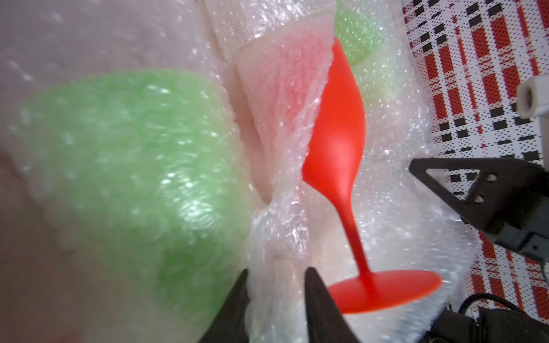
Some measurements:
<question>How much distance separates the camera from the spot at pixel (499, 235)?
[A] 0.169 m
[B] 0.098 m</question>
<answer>[A] 0.169 m</answer>
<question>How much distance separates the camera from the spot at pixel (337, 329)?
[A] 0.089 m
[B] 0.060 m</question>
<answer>[B] 0.060 m</answer>
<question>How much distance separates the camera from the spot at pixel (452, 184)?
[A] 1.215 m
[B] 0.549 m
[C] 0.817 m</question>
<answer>[B] 0.549 m</answer>
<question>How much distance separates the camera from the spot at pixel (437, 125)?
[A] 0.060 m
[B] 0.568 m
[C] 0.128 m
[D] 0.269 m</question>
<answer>[B] 0.568 m</answer>
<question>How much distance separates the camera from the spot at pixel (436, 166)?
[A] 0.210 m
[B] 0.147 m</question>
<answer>[A] 0.210 m</answer>
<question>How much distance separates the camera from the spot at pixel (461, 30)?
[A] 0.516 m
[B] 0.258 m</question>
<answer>[A] 0.516 m</answer>
